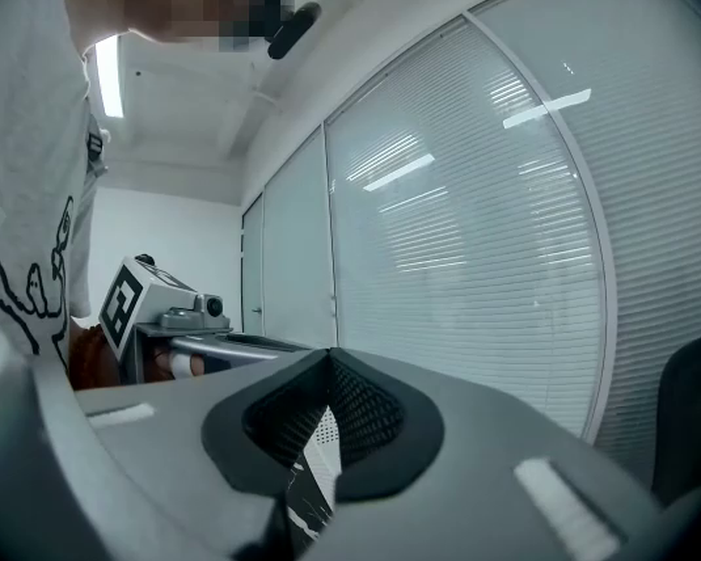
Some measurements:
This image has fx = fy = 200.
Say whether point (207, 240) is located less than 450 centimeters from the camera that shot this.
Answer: yep
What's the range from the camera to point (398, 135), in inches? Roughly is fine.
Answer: Somewhere near 29 inches.
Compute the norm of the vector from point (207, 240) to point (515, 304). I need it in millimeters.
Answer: About 3008 millimeters apart.
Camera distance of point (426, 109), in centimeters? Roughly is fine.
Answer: It's 63 centimeters away.
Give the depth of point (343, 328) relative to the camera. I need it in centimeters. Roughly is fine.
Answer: Point (343, 328) sits about 104 centimeters away.
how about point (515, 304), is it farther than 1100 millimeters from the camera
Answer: nope
